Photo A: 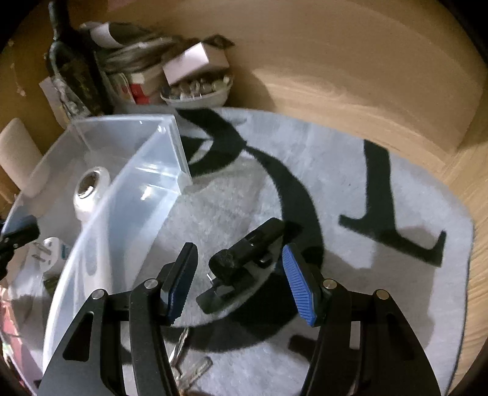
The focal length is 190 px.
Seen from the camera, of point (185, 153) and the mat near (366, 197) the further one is point (185, 153).
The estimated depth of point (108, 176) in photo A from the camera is 147 millimeters.
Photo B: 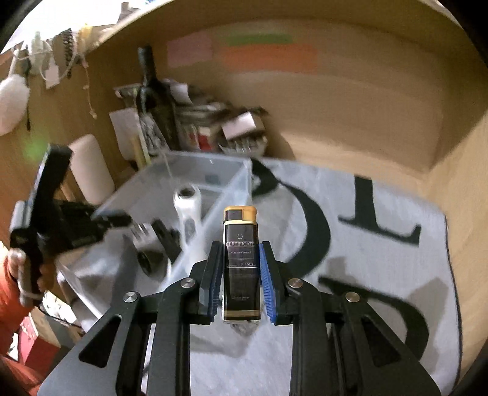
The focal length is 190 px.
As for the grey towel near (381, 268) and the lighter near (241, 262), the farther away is the grey towel.
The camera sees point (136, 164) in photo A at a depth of 102 millimeters.
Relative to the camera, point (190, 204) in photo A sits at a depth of 168 millimeters.
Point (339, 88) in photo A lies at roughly 212 millimeters from the camera.
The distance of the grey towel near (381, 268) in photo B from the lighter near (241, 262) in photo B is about 213 millimeters.
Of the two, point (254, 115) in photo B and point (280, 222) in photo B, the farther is point (254, 115) in photo B.
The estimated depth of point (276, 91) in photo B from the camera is 357 millimeters.
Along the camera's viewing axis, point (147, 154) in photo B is 401 millimeters out.
